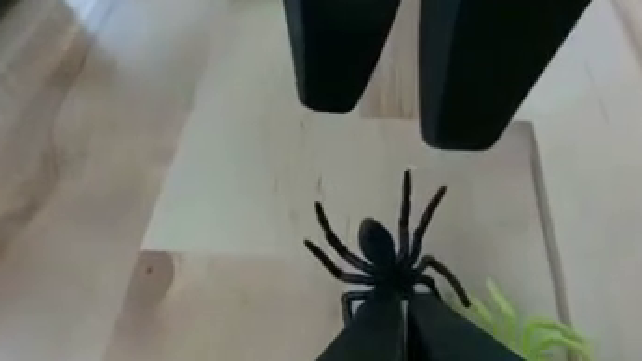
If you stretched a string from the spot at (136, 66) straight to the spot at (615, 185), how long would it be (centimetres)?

approximately 13 cm

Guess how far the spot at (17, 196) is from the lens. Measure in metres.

approximately 0.14 m

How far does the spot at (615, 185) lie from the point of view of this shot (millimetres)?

approximately 133 mm

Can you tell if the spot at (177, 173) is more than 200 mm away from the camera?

no

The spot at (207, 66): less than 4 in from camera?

no

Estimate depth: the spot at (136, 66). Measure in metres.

approximately 0.17 m

